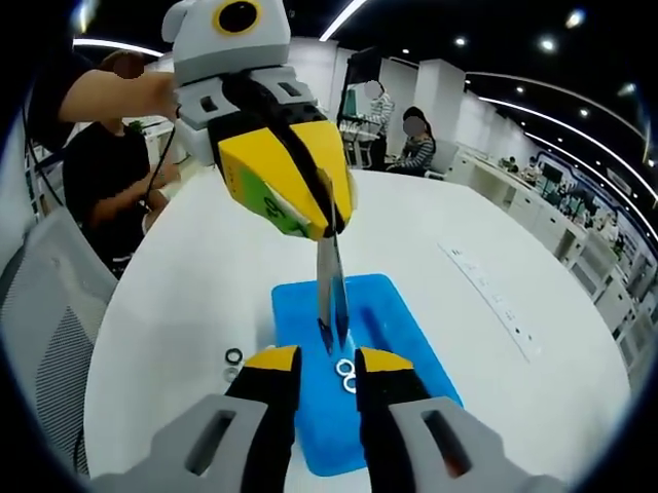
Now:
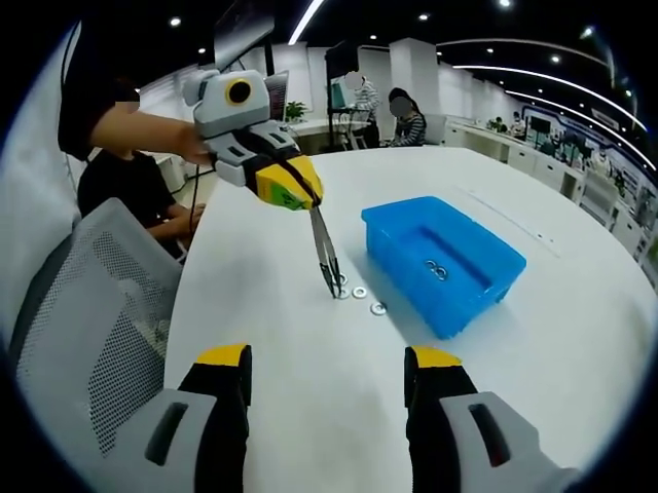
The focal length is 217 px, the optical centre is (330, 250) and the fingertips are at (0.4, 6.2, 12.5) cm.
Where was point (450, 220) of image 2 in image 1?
[393, 310]
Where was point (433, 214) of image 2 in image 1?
[378, 297]
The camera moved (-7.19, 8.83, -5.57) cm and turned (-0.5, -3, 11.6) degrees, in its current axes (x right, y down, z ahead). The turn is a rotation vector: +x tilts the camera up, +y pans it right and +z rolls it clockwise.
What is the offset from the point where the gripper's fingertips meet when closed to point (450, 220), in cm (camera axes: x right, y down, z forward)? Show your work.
In image 1: (393, 310)
Lens distortion: too large to triangulate
Estimated depth ~ 25.6 cm
Right of the camera ~ 16.0 cm
Down from the camera ~ -4.1 cm
Offset = (right, down, depth) - fingertips = (16.0, -4.1, 25.6) - (0.4, 6.2, 12.5) = (15.6, -10.3, 13.1) cm
Would closing now pinch that exact spot? no
